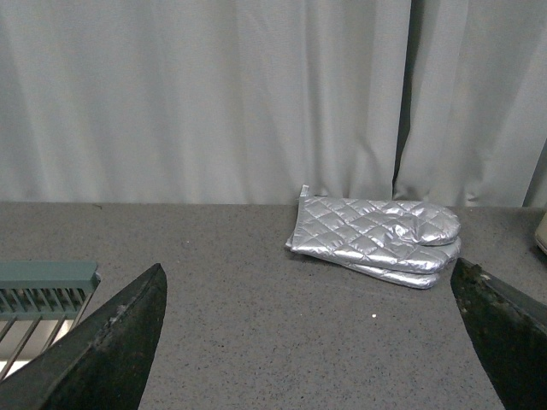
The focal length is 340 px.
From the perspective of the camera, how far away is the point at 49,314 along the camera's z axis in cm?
43.5

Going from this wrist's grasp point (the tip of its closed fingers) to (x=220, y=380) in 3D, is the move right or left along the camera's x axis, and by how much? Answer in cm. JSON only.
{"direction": "left", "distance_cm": 6.5}

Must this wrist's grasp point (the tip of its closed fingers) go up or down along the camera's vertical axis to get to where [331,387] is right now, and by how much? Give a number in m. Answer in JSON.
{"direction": "down", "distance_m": 0.164}

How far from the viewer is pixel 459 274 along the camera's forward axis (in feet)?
0.31

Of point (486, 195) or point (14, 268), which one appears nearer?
point (14, 268)

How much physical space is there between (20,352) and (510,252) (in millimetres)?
702

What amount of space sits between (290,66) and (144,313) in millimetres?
489

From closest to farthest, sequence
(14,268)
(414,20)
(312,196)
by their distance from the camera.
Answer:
(14,268) < (414,20) < (312,196)

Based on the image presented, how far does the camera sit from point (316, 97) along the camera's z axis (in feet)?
1.76

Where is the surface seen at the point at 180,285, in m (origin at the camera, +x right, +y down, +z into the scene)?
(-0.126, 0.103, 0.463)

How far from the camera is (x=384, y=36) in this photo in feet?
1.56

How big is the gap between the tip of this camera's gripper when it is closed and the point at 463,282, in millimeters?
43

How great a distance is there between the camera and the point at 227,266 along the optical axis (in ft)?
1.63

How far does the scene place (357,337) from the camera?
15.75 inches

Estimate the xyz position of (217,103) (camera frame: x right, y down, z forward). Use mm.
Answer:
(-88, -168, 538)

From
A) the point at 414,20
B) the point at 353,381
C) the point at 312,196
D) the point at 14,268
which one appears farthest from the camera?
the point at 312,196

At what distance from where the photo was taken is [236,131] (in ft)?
1.84

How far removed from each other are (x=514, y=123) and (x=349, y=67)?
0.30 meters

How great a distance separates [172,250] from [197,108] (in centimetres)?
22.7

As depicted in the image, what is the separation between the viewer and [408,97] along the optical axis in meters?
0.54

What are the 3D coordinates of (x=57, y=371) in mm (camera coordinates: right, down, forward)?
(-39, 29, 61)

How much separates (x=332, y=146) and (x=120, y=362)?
54.3 centimetres

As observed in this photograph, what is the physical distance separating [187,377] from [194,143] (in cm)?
36.5

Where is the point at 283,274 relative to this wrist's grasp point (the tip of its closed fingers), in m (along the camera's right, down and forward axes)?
(0.004, 0.073, 0.384)

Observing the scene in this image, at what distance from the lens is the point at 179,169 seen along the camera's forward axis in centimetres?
60.3

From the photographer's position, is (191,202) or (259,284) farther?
(191,202)

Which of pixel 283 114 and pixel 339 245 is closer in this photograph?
pixel 339 245
